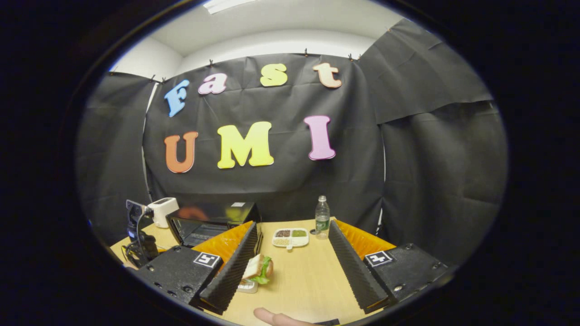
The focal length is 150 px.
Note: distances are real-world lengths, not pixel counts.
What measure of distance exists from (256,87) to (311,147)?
616mm

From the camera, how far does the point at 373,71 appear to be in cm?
72.7

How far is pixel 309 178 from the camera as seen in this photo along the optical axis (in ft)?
2.819

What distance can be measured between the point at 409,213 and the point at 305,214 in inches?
25.66

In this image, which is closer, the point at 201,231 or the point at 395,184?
the point at 201,231

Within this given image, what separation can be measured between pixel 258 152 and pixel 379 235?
109.7cm

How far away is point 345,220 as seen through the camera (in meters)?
0.863

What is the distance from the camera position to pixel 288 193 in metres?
0.853

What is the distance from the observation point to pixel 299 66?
2.891 feet

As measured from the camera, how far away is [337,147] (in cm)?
86.9

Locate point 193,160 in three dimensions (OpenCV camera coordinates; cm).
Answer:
(-63.6, -4.3, 81.1)

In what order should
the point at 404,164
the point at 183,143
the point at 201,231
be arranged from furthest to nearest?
the point at 183,143, the point at 404,164, the point at 201,231

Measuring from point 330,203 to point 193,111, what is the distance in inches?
46.15

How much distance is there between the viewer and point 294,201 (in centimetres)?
85.4

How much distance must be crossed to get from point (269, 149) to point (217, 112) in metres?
0.460

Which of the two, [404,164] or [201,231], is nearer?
[201,231]

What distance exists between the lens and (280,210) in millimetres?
849

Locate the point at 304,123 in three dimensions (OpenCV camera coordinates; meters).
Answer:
(0.087, -0.295, 0.862)

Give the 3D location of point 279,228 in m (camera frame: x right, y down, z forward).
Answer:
(-0.053, 0.340, 0.639)

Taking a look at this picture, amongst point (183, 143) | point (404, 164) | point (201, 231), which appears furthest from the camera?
point (183, 143)

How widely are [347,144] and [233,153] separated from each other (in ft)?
2.335

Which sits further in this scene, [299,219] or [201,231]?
[299,219]

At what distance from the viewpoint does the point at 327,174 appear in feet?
2.832
